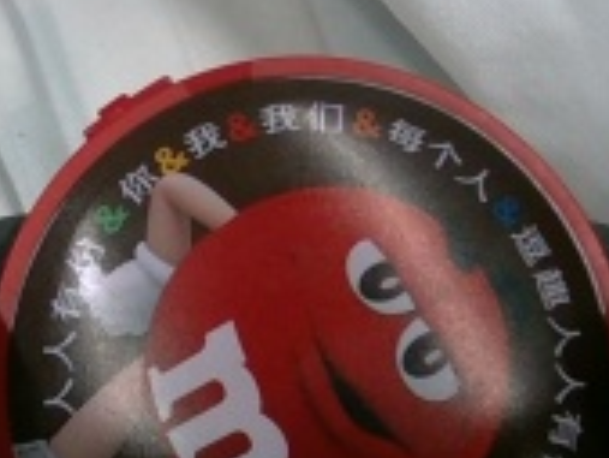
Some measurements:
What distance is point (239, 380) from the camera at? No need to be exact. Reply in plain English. 7 centimetres or so.
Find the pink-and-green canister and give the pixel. I can't tell, because I don't see any pink-and-green canister.
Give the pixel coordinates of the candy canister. (308, 362)
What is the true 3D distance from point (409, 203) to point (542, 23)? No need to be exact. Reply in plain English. ~10 centimetres
